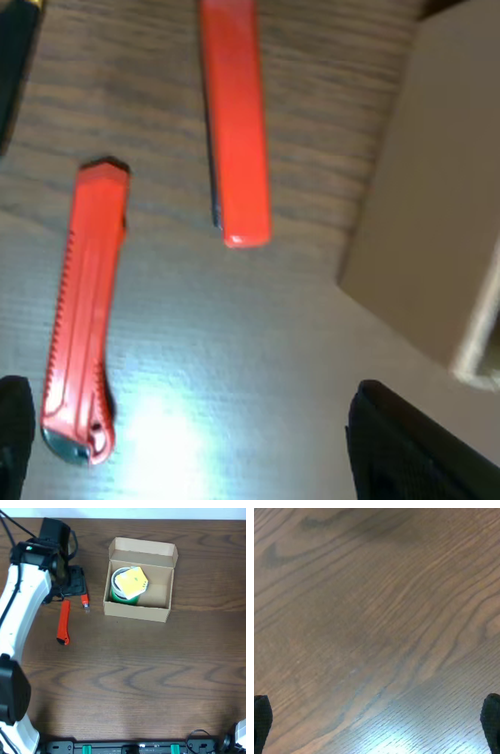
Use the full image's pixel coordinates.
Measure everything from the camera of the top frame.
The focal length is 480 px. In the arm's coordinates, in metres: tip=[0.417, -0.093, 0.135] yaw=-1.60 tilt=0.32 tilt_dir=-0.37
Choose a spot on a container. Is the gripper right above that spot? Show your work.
Container: at (459, 189)
Where the gripper would land: (154, 256)
Error right in the image ≈ 0.107 m
Error up in the image ≈ 0.037 m
Image right, in the arm's axes = (cos(yaw), sin(yaw)) = (cos(-1.60), sin(-1.60)) = (-0.029, -1.000)
Image up, in the arm's axes = (-sin(yaw), cos(yaw)) = (1.000, -0.029)
Move = error right × image right + error up × image up = 0.107 × (-0.029, -1.000) + 0.037 × (1.000, -0.029) = (0.034, -0.108) m
Goal = tip + move = (0.417, -0.093) + (0.034, -0.108) = (0.451, -0.201) m
Distance to move = √(0.034² + (-0.108)²) = 0.113 m
Lined up (within 0.02 m)? 0.113 ≥ 0.02, so no
